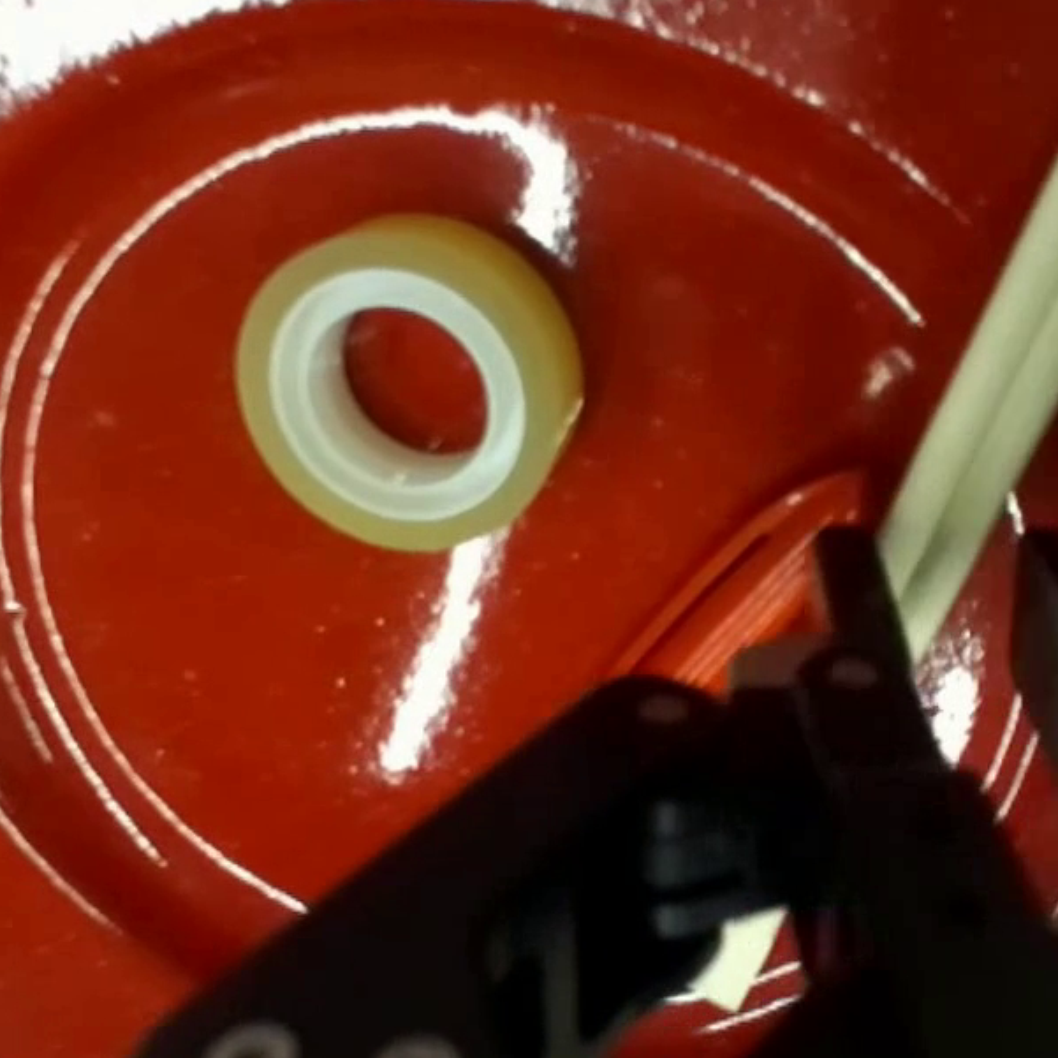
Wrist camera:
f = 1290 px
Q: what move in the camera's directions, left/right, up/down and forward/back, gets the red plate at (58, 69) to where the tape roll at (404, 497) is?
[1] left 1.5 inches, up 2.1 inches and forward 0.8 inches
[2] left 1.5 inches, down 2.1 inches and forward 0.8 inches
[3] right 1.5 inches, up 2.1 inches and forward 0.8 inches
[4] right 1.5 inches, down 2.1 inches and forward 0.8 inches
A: 4
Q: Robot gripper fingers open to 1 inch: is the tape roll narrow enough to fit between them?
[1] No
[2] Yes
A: 1
